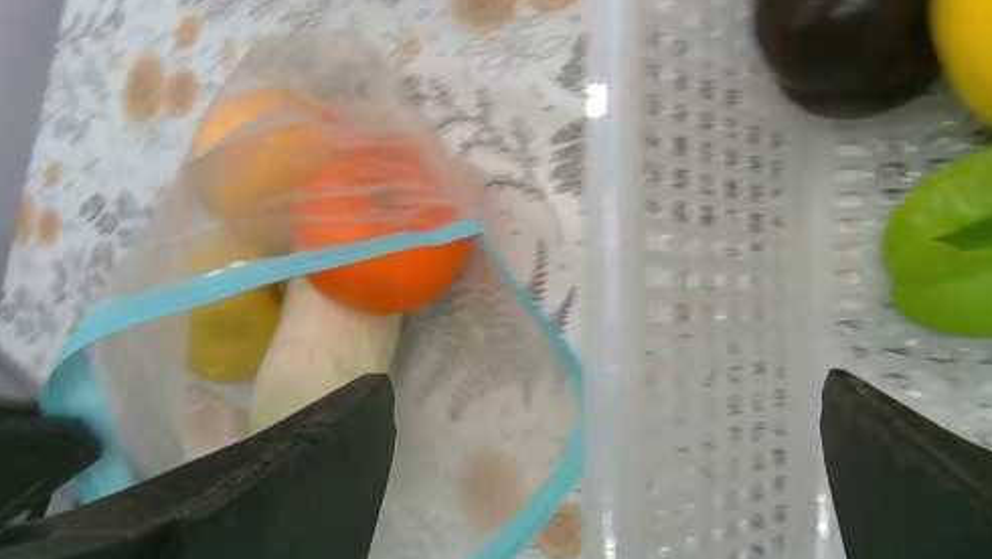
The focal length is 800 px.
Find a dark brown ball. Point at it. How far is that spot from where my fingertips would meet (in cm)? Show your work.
Where the fingertips would meet: pixel (606, 395), depth ~ 14.9 cm
Dark brown ball: pixel (847, 7), depth ~ 23.6 cm
Forward = object depth - fingertip depth = 23.6 - 14.9 = 8.7 cm
Right of the fingertips ~ 7.1 cm
Down from the fingertips ~ -10.4 cm
Total distance = sqrt(forward**2 + right**2 + down**2) = sqrt(8.7**2 + 7.1**2 + (-10.4)**2) = 15.3 cm
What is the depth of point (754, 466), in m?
0.273
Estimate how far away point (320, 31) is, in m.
0.436
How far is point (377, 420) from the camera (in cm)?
13.9
